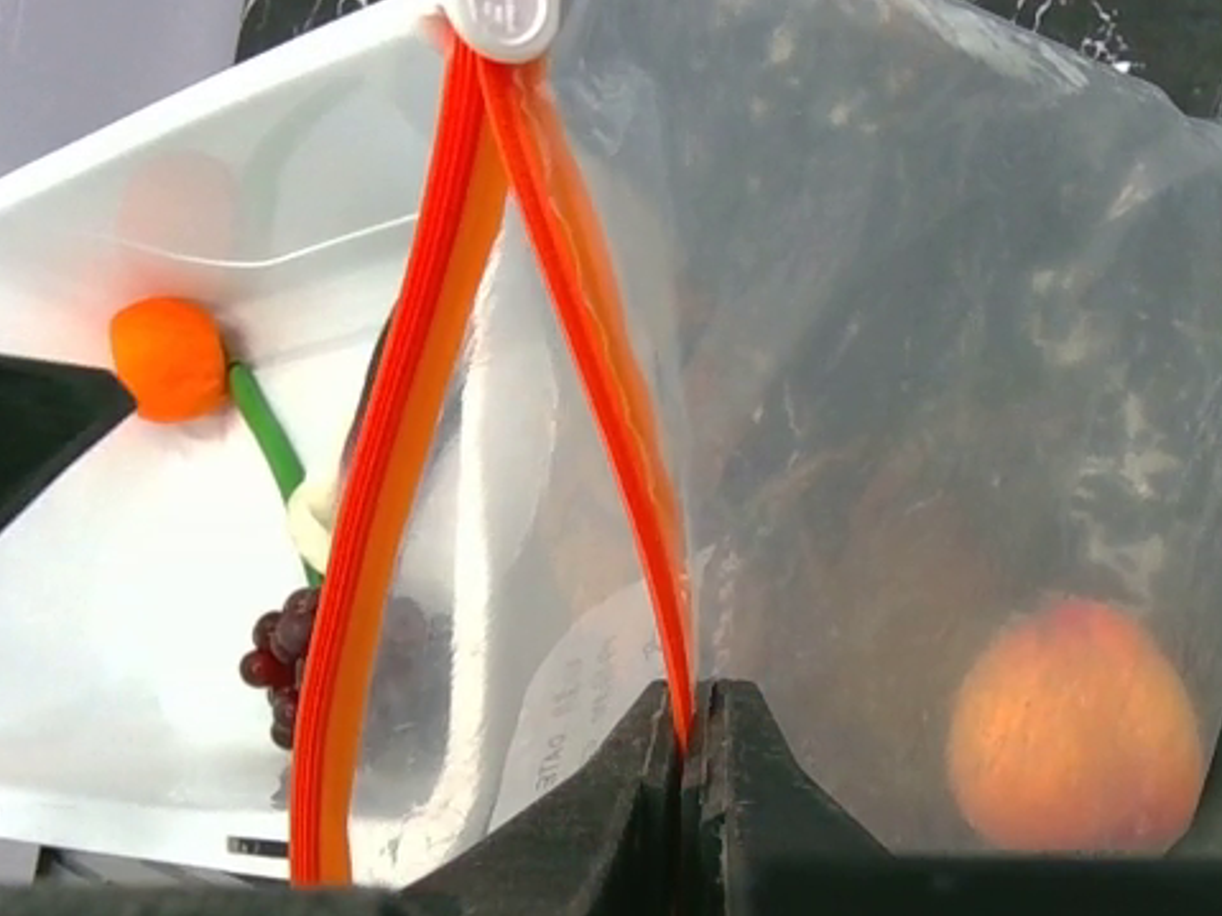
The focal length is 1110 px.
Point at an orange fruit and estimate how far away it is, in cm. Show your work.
Pixel: (167, 345)
Edge pixels: (156, 299), (182, 419)
Size in the image = √((182 − 156)² + (419 − 299)²) = 123 px
Actual size ≈ 6.8 cm
Depth = focal length × actual size ÷ size in the image = 1110 × 6.8 ÷ 123 = 61.4 cm
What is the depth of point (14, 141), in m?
0.64
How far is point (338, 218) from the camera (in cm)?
55.6
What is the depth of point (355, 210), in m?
0.55
